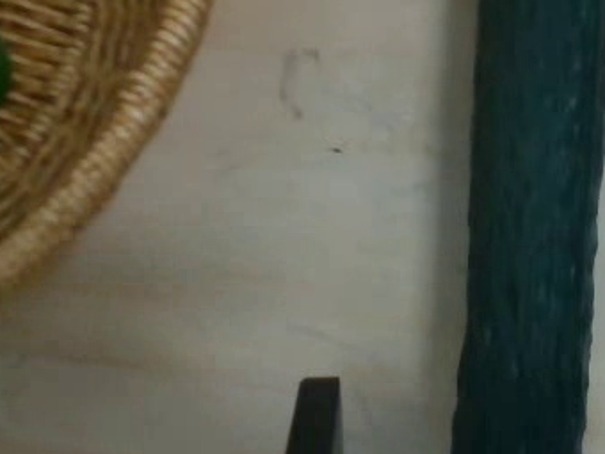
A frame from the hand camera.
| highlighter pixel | No highlighter visible |
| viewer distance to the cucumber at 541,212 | 27 cm |
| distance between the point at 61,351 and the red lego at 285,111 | Not visible |
